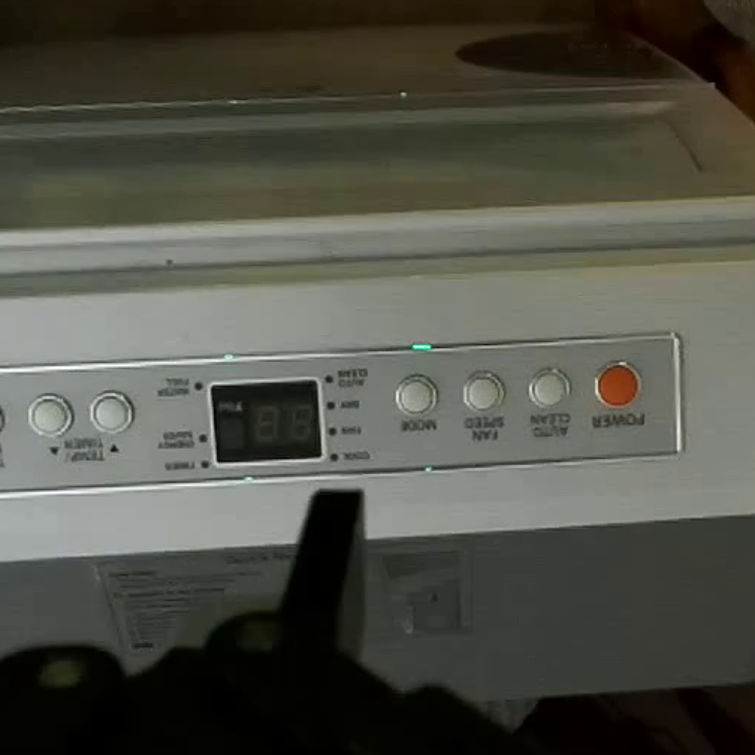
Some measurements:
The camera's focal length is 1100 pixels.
Prompt: With 12 o'clock as straight ahead, which is closer to the direction of the dark display for a viewer at the camera looking where it looks: 3 o'clock or 9 o'clock? Return JSON.
Response: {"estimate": "9 o'clock"}

Prompt: Compared with the orange button @ <615, 380>, which side edge of the frame is the dark display closer to, left or right? Return JSON.
Response: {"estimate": "left"}

Prompt: Of two statements, 'the orange button @ <615, 380> is left of the centre' and 'the orange button @ <615, 380> is right of the centre', which is false, the first or the second? Return JSON.
Response: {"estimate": "the first"}

